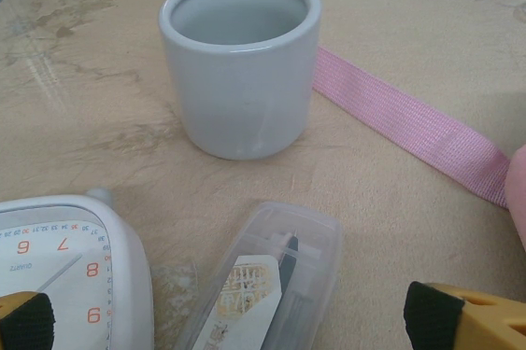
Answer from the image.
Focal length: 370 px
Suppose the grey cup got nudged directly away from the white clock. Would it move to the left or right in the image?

Right.

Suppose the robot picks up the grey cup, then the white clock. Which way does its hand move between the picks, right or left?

Left.

